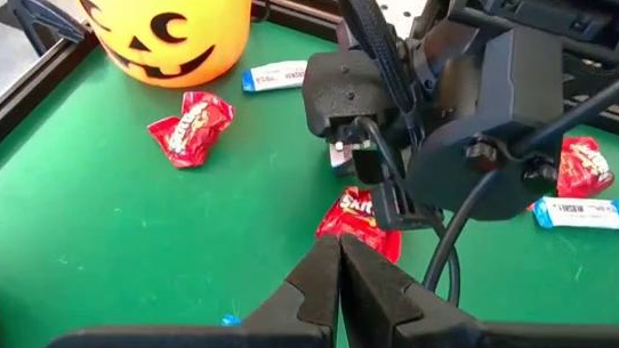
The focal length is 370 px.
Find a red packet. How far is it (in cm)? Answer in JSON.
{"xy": [186, 134], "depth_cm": 33.8}
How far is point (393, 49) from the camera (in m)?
0.20
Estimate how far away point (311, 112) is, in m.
0.24
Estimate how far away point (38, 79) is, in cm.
36.5
